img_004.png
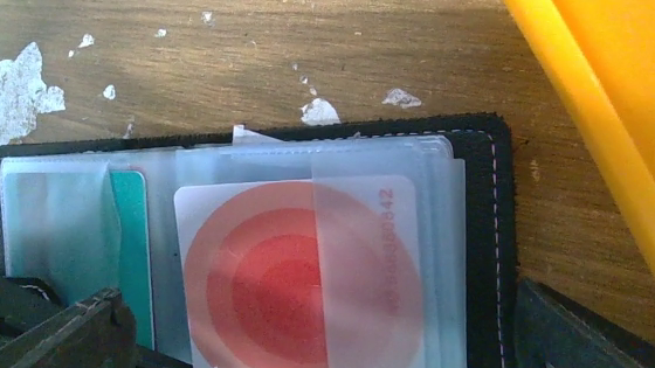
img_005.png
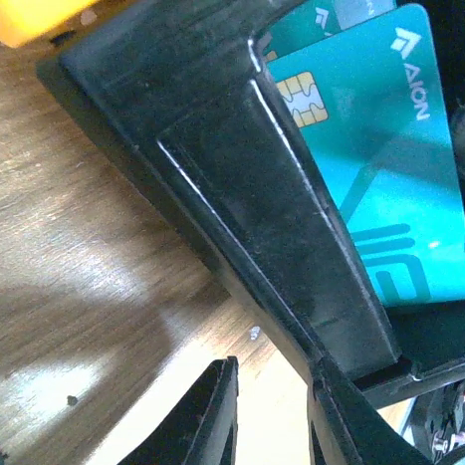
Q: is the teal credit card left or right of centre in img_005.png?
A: Right
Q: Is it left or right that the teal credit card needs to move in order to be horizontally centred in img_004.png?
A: Right
